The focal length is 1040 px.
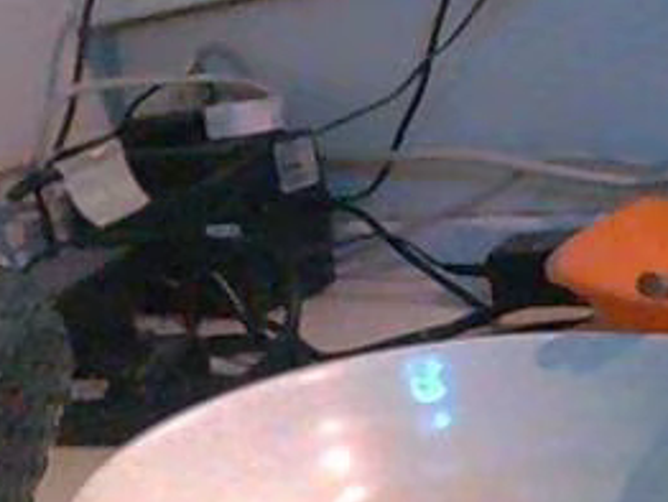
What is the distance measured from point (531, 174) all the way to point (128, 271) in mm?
248

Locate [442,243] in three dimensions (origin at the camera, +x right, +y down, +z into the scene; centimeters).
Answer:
(6.4, -0.3, 61.9)

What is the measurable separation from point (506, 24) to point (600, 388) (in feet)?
1.213

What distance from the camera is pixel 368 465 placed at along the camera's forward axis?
0.254 meters

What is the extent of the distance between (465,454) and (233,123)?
1.317 feet

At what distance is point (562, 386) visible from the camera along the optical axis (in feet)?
0.836

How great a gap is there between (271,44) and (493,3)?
0.174m

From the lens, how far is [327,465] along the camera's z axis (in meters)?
0.250

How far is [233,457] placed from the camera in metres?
0.239

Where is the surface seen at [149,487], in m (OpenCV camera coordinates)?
(-0.040, 0.051, 0.217)

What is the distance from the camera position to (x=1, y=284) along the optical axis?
0.304ft

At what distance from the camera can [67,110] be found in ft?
2.331

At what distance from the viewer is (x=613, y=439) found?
244mm

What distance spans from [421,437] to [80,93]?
52.7cm

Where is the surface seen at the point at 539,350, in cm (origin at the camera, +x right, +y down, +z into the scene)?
(5.2, 2.6, 26.0)

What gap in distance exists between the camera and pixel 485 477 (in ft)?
0.829

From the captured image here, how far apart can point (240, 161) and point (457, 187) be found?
0.132 metres

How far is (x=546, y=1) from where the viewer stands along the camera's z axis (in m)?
0.564
